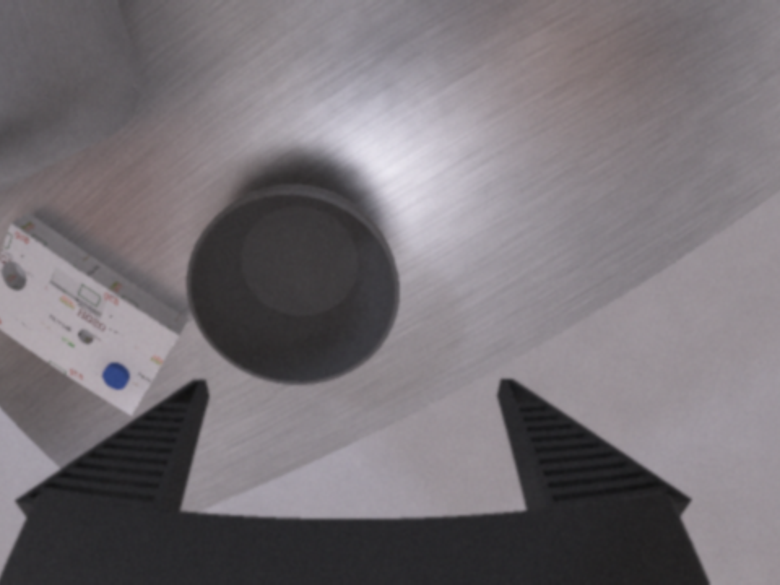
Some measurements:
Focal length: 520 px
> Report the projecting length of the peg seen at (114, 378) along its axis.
7 millimeters
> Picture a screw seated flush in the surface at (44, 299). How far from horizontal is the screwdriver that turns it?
90°
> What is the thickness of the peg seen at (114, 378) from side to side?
20 millimeters
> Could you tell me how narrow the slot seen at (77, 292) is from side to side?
15 millimeters
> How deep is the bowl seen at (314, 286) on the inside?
50 millimeters
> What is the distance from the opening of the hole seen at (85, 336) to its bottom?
9 millimeters
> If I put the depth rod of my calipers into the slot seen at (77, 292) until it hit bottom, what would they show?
4 millimeters
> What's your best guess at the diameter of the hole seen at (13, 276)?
23 millimeters
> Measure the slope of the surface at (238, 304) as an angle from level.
53°
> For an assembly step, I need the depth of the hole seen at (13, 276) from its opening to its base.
20 millimeters
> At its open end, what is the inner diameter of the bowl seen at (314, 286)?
120 millimeters
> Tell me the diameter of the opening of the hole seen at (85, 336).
13 millimeters
